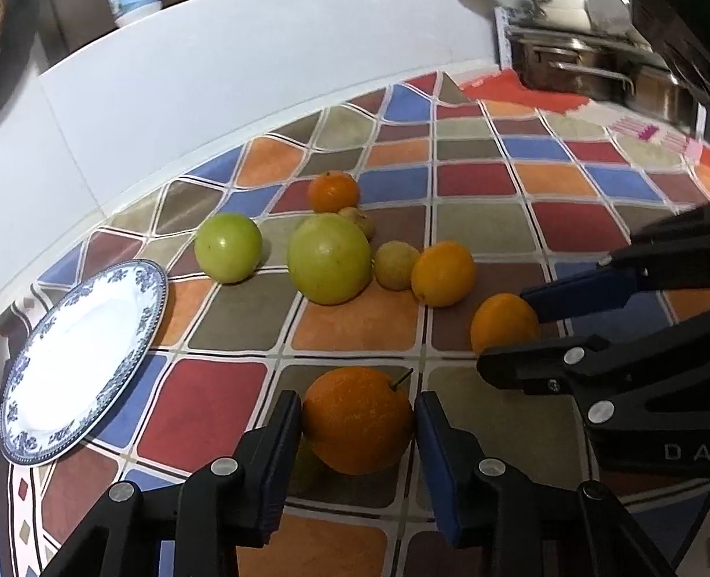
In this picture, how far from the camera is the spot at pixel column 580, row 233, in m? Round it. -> 0.21 m
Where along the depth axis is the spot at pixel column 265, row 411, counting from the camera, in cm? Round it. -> 16 cm
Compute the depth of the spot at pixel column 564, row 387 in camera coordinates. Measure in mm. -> 96 mm
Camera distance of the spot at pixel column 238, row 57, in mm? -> 349 mm
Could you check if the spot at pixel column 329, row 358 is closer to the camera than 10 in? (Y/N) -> Y
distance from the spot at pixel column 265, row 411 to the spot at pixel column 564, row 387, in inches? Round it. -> 5 in
